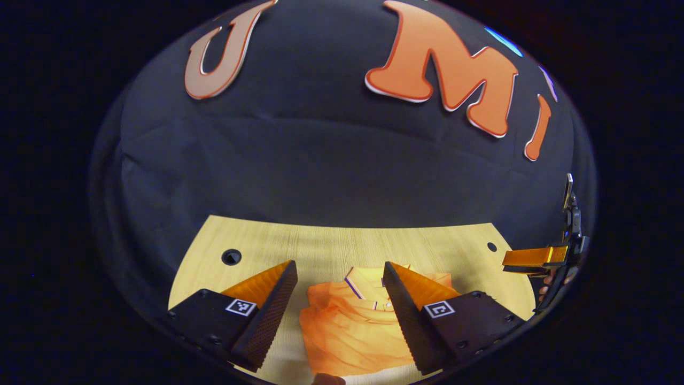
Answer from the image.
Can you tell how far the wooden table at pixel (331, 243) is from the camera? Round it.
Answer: The depth is 44 centimeters.
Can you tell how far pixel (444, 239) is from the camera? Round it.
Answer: The depth is 48 centimeters.
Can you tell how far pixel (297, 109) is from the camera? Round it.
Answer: The depth is 24 centimeters.
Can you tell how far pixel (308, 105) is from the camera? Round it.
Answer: The depth is 24 centimeters.
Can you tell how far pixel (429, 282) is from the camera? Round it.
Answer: The depth is 10 centimeters.
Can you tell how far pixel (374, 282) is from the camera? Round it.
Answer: The depth is 33 centimeters.
